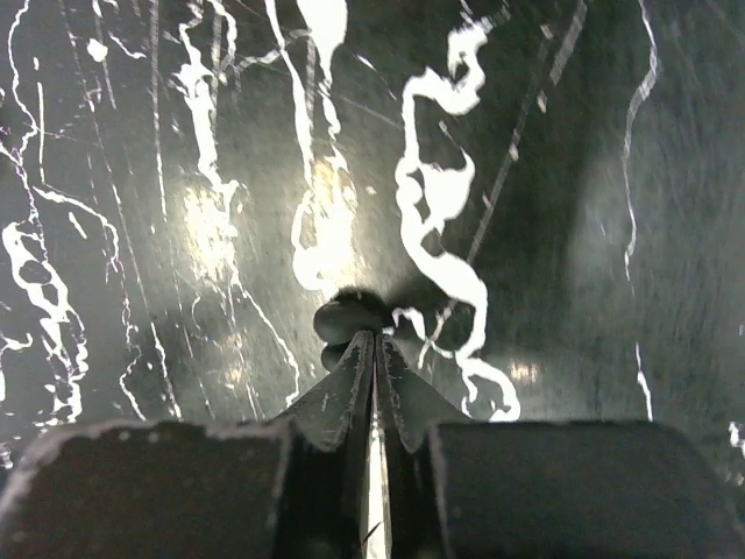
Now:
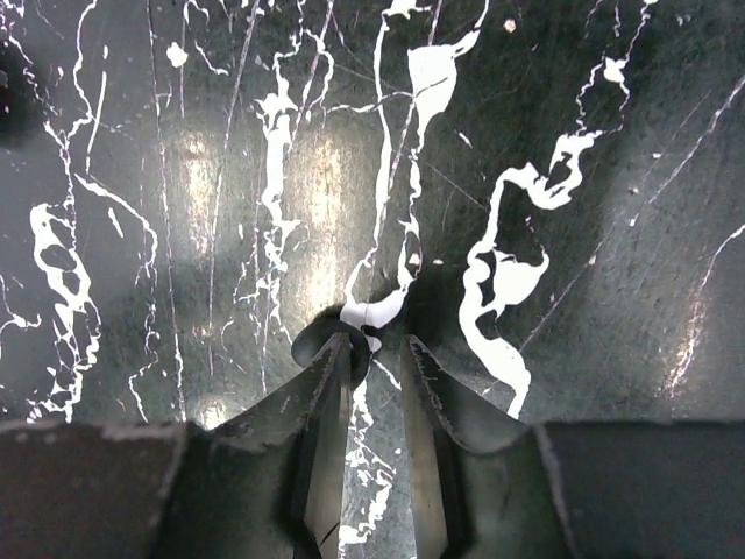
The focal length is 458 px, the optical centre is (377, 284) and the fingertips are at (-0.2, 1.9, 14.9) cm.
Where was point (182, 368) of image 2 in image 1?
[164, 356]
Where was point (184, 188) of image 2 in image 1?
[129, 175]
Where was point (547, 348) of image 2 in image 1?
[494, 254]
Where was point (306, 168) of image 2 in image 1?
[233, 128]
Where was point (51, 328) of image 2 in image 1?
[42, 345]
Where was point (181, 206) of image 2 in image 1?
[130, 195]
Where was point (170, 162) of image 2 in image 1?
[112, 154]
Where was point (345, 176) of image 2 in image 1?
[267, 127]
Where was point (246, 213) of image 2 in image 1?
[188, 186]
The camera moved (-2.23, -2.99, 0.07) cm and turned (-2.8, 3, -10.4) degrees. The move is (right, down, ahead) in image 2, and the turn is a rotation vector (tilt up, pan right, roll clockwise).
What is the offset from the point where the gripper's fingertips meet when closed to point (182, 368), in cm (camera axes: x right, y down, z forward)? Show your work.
Same point in image 1: (164, 356)
Lens distortion: small
With the camera's turn undone = (164, 356) rotated by (2.8, -3, 10.4) degrees = (127, 292)
Shift in y = 292 - 368 = -76 px
Pixels from centre = 292 - 284 = 8 px
Depth = (focal length * move down - pixels from centre * move ahead) / shift = (458 * (-2.99) - 8 * 0.07) / (-76) = (-1369.42 - 0.56) / (-76) = -1369.98 / (-76) = 18.0 cm
Right of the camera = (x - centre x) * depth / focal length = (182 - 377) * 18.0 / 458 = -7.7 cm
Down from the camera = (y - centre y) * depth / focal length = (368 - 284) * 18.0 / 458 = 3.3 cm
From the fingertips = (right, down, depth) - fingertips = (-7.7, 3.3, 18.0) - (-0.2, 1.9, 14.9) = (-7.5, 1.4, 3.1) cm
Between the fingers? no
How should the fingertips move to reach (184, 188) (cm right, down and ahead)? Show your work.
Same point in image 1: (129, 175)
Lens distortion: small
With the camera's turn undone = (129, 175) rotated by (2.8, -3, 10.4) degrees = (120, 100)
Shift in y = 100 - 188 = -88 px
Pixels from centre = 100 - 284 = -184 px
Depth = (focal length * move down - pixels from centre * move ahead) / shift = (458 * (-2.99) - (-184) * 0.07) / (-88) = (-1369.42 - (-12.88)) / (-88) = -1356.54 / (-88) = 15.4 cm
Right of the camera = (x - centre x) * depth / focal length = (184 - 377) * 15.4 / 458 = -6.5 cm
Down from the camera = (y - centre y) * depth / focal length = (188 - 284) * 15.4 / 458 = -3.2 cm
From the fingertips = (right, down, depth) - fingertips = (-6.5, -3.2, 15.4) - (-0.2, 1.9, 14.9) = (-6.3, -5.1, 0.5) cm
Between the fingers? no
